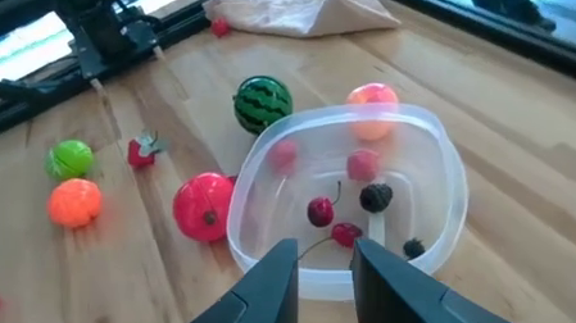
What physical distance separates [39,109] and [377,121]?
526 millimetres

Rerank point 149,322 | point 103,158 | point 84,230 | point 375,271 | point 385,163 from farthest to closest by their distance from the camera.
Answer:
1. point 103,158
2. point 84,230
3. point 385,163
4. point 149,322
5. point 375,271

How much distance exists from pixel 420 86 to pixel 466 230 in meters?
0.189

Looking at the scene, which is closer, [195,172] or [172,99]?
[195,172]

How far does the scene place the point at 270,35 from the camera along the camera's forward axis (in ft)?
2.029

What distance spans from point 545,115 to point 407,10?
259 millimetres

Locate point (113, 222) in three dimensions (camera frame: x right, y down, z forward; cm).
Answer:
(-17.7, 6.2, 42.5)

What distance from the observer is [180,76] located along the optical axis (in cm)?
60.6

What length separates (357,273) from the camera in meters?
0.099

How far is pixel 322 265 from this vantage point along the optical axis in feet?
1.064

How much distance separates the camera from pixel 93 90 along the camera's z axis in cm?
65.2

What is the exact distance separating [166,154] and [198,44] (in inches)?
9.95

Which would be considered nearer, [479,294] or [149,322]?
[479,294]

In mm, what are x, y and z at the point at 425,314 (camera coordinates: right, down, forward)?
(22, 25, 65)

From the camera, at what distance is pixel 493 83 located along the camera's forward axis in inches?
16.63

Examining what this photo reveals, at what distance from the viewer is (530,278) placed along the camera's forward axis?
27.4cm

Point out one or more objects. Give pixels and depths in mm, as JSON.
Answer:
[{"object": "tupperware", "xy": [347, 203], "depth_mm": 363}]

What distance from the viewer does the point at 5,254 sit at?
17.15 inches
